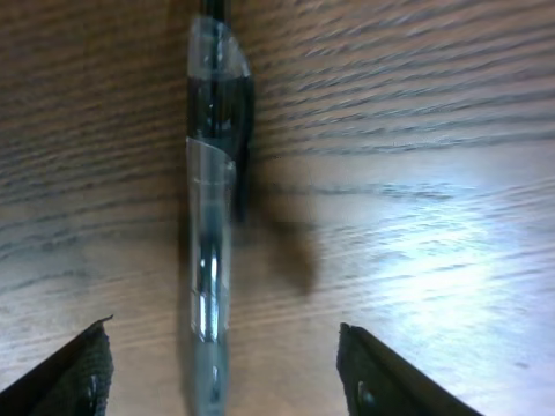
**Vertically, in the gripper's view, how far is the dark pen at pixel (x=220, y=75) from the jaws' center line? (in metres) Answer in a sentence.**
From the hand camera's perspective, the dark pen is offset from the gripper centerline by 0.06 metres up.

**Tell me the distance from the viewpoint to the dark pen. (in metres) Answer in a sentence.**
The dark pen has a depth from the camera of 0.08 metres.

